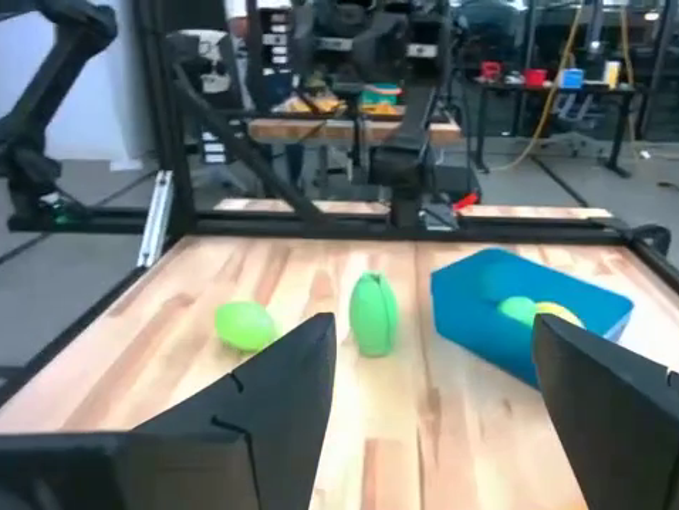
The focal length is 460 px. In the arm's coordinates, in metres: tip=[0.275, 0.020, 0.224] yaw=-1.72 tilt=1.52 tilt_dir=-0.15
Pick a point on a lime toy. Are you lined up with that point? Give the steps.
Lime toy: pixel (245, 326)
Spot straight below the gripper: below the image
Offset right in the image ≈ -0.164 m
Offset up in the image ≈ 0.305 m
Image right, in the arm's axes = (cos(yaw), sin(yaw)) = (cos(-1.72), sin(-1.72)) = (-0.149, -0.989)
Image up, in the arm's axes = (-sin(yaw), cos(yaw)) = (0.989, -0.149)
Move = offset right · image right + offset up · image up = -0.164 · (-0.149, -0.989) + 0.305 · (0.989, -0.149) = (0.326, 0.117) m
Target = tip + move = (0.275, 0.020) + (0.326, 0.117) = (0.601, 0.137) m
Length of the move = √(0.326² + 0.117²) = 0.346 m
Lined up (within 0.02 m)? 0.346 ≥ 0.02, so no
